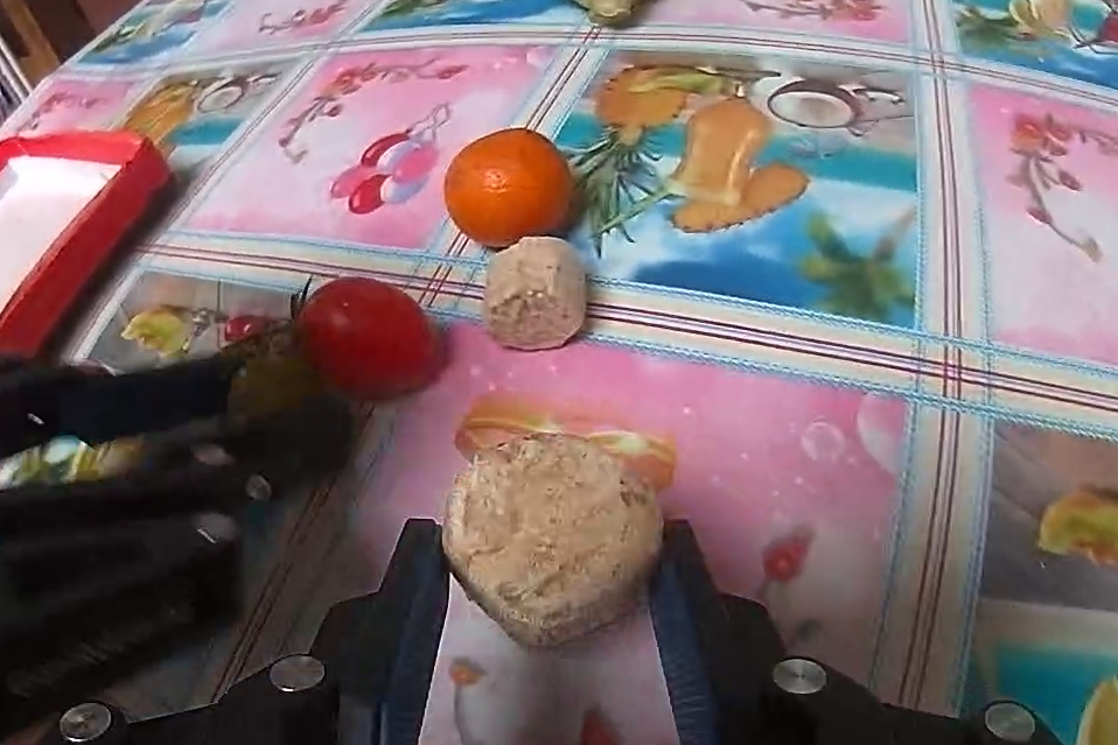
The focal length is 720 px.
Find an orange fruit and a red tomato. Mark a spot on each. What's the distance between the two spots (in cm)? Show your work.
Orange fruit: at (509, 187), depth ≈ 18.7 cm
Red tomato: at (367, 335), depth ≈ 16.8 cm
Difference across the image ≈ 5.2 cm
Depth difference = 18.7 - 16.8 = 1.9 cm
Straight-line distance = sqrt(difference across the image^2 + depth difference^2) = sqrt(5.2^2 + 1.9^2) = 5.5 cm
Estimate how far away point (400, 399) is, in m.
0.184
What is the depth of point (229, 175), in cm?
27.8
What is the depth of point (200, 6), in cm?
44.1
